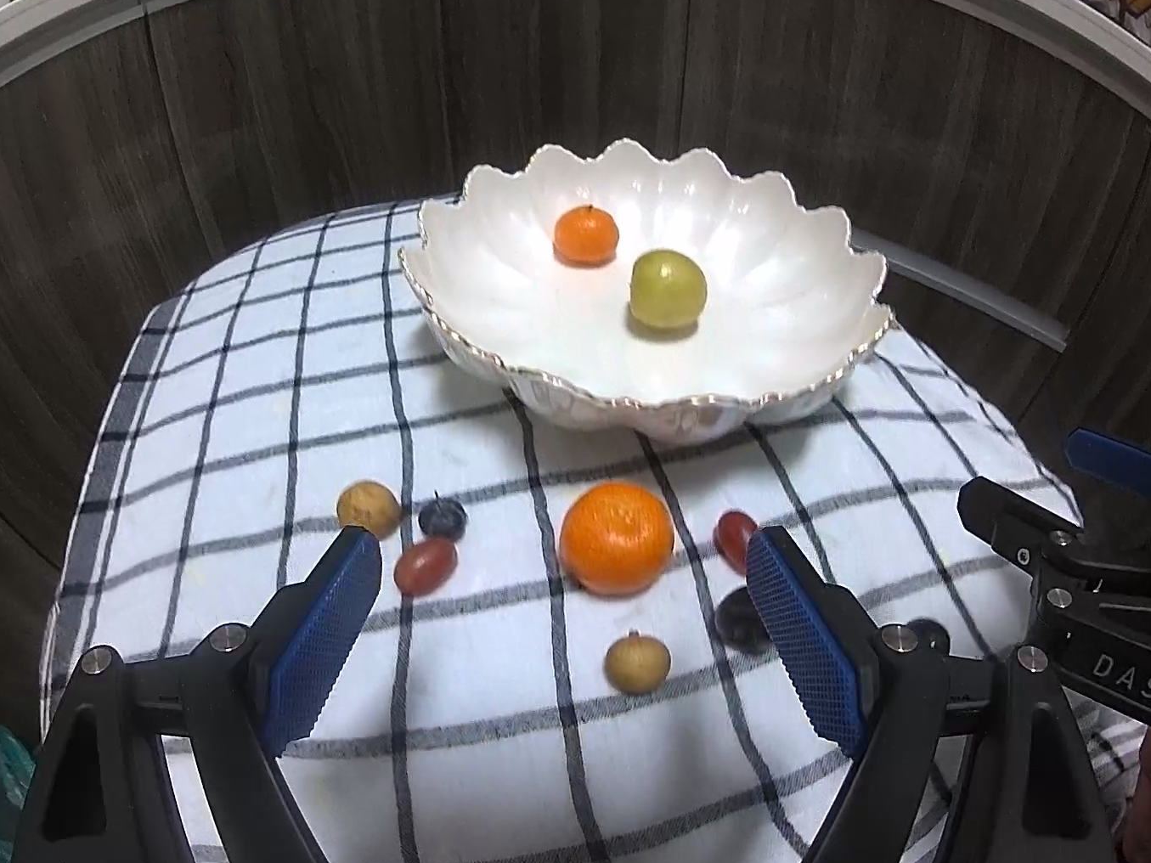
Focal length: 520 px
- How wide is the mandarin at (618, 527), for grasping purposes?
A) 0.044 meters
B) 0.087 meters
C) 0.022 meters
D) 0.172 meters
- A
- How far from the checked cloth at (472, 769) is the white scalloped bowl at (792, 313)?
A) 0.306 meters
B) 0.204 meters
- A
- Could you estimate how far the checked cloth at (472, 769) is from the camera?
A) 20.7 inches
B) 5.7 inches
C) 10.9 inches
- B
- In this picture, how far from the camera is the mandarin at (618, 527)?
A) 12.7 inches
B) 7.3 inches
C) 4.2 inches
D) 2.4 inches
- B
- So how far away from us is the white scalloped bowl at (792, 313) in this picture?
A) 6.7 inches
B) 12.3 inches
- B
